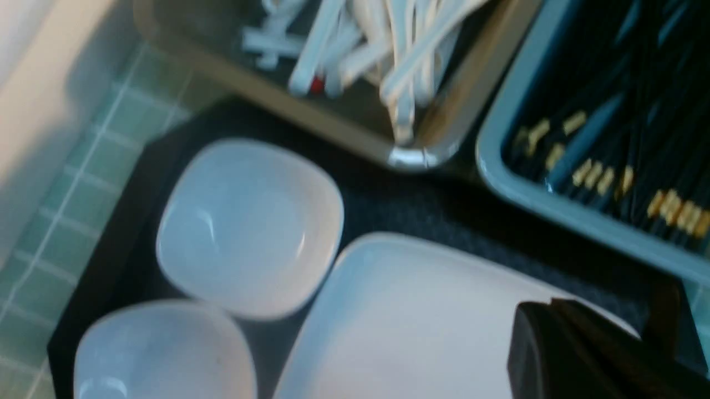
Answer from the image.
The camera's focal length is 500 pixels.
Prompt: So how far away from us is the spot at 467,330 in this picture? Measure in cm. Number only.
Response: 37.5

Prompt: So how far away from us is the spot at 459,93 in this picture? Measure in cm. Number only.
Response: 31.9

Prompt: So how far away from us is the spot at 120,264 in this picture? Measure in cm. Number only.
Response: 36.4

Prompt: So how far away from us is the spot at 190,358 in this picture? Measure in cm. Number only.
Response: 38.0

Prompt: So how far away from us is the spot at 605,116 in this picture? Measure in cm. Number only.
Response: 38.1

Prompt: So how far away from us is the spot at 676,101 in this picture? Measure in cm. Number only.
Response: 37.9

Prompt: What's the depth to the spot at 370,167? Measure in cm. Number only.
Response: 38.8

Prompt: Kindly provide the distance between the spot at 120,264 and the spot at 605,116. Measure in cm. Number only.
Response: 37.4

